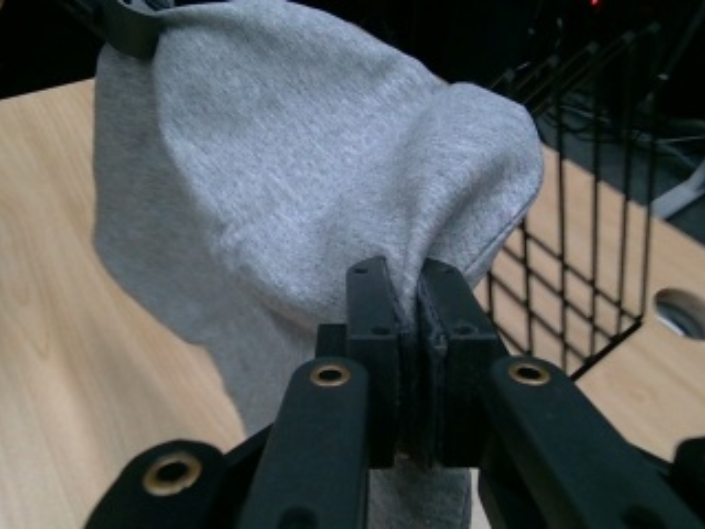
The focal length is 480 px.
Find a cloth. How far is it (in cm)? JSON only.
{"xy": [300, 166], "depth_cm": 17.5}
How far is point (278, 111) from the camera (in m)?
0.185
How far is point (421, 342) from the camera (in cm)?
8.9
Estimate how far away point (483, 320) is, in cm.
8.1
